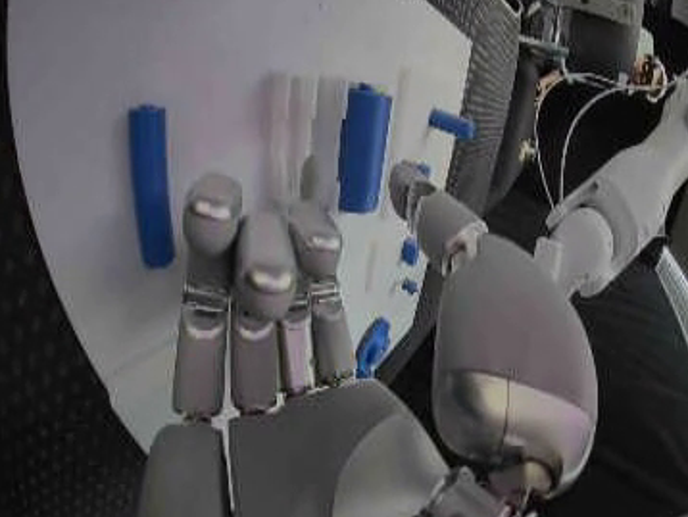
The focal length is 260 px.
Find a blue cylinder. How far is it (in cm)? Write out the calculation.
Position in the image: (364, 139)
Endpoints: (341, 146), (383, 152)
Size in the image = √((383 - 341)² + (152 - 146)²) = 42 px
True size ≈ 2.4 cm
Depth = focal length × true size / size in the image = 260 × 2.4 / 42 = 14.9 cm
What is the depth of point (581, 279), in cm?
23.7
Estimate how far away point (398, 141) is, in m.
0.205
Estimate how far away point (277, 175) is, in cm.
13.2
